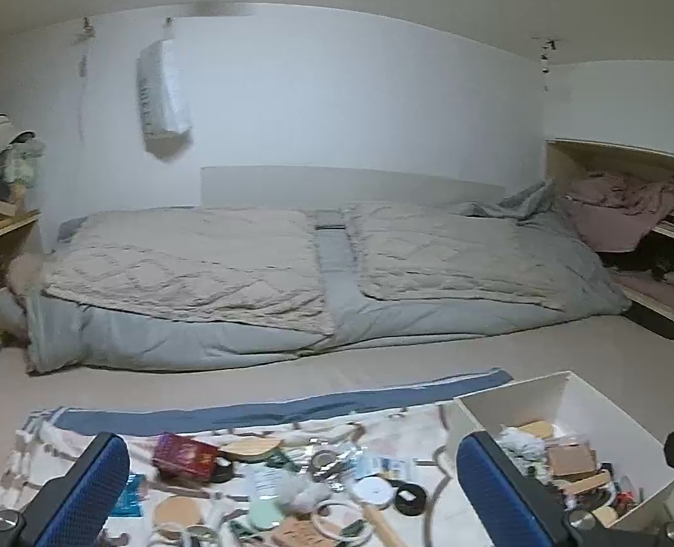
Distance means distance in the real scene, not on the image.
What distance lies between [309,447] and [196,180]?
934 millimetres

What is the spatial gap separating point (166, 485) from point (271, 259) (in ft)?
2.07

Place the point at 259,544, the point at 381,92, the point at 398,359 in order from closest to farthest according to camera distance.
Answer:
the point at 259,544 < the point at 398,359 < the point at 381,92

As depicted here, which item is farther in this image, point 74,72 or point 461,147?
point 461,147

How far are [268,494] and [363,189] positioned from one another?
3.502 feet

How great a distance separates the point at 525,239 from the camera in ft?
4.31

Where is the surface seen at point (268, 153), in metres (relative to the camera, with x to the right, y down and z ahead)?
(-0.213, -0.391, 1.223)

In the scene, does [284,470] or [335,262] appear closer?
[284,470]

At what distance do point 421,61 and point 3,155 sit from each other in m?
1.39

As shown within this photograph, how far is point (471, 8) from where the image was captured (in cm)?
103.0

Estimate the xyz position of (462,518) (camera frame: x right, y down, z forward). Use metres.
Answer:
(0.185, 0.327, 0.447)

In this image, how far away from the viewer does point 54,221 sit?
1051 mm

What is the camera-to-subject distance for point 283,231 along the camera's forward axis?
1.09m

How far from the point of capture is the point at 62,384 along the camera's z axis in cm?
65.9

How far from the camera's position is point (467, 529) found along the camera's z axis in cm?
42.6

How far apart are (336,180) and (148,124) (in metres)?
0.63

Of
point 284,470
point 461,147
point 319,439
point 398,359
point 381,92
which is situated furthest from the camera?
point 461,147

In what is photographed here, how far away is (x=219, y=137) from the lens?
1.16m

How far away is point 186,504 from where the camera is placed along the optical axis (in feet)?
1.40

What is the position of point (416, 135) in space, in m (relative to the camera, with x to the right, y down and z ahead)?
(0.294, -0.504, 1.362)

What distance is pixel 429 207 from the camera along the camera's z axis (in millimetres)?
1346

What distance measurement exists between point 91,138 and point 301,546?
1.24m

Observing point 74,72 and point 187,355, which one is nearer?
point 187,355
